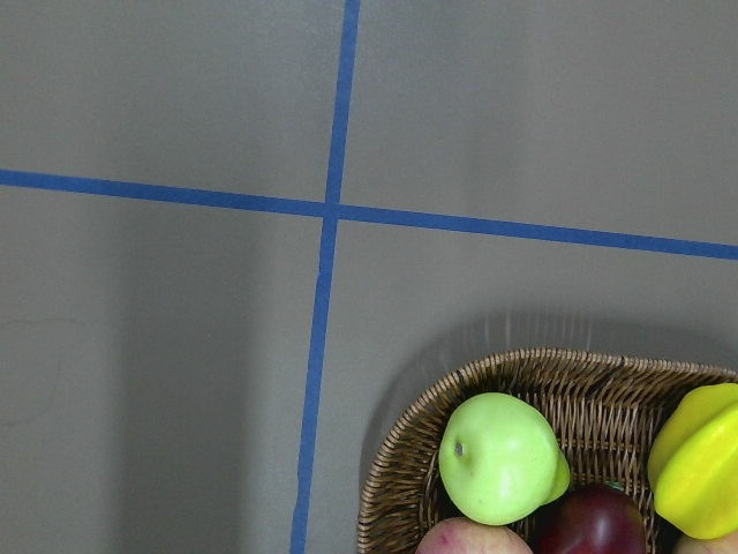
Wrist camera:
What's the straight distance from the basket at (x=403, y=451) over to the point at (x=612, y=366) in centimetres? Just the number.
14.2
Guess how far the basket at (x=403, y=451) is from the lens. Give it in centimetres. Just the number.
33.7
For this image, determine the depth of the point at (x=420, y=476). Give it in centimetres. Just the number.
35.5
